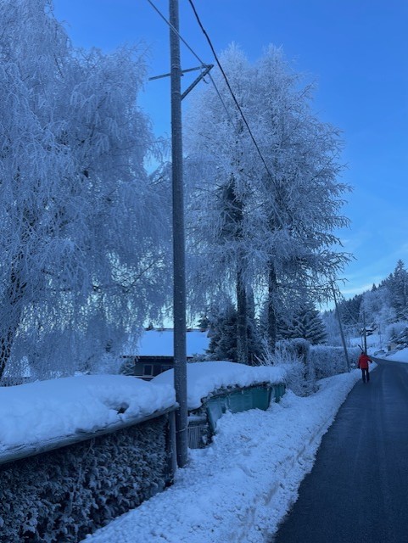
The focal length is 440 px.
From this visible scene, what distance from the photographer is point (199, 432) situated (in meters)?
6.94

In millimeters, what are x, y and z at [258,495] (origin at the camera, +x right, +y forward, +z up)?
(587, 4734, -2416)

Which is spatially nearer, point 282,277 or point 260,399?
point 260,399

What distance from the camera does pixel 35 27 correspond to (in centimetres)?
760

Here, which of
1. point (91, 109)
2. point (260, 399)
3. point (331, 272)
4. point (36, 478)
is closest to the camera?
point (36, 478)

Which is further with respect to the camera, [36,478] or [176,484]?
[176,484]

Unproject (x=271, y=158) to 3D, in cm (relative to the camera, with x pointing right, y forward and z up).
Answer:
(239, 1559, 403)

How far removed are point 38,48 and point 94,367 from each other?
19.2 ft

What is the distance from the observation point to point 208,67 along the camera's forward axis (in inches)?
294

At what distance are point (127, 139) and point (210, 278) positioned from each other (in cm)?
815

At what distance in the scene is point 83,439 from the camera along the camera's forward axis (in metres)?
3.65

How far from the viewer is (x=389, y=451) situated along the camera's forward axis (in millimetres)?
7617

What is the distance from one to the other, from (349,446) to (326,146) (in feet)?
39.7

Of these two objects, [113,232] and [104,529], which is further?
[113,232]

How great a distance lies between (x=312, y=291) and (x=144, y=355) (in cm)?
1226

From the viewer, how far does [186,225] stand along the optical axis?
51.7 feet

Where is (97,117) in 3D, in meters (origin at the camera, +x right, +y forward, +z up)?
(-1.81, 7.40, 2.60)

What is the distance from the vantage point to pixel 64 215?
22.7 feet

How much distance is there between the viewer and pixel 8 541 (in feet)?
9.71

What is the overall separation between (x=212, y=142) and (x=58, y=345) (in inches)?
430

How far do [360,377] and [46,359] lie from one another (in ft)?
81.8

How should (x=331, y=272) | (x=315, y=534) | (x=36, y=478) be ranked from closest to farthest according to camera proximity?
(x=36, y=478) → (x=315, y=534) → (x=331, y=272)

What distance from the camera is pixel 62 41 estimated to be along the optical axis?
8.10 m
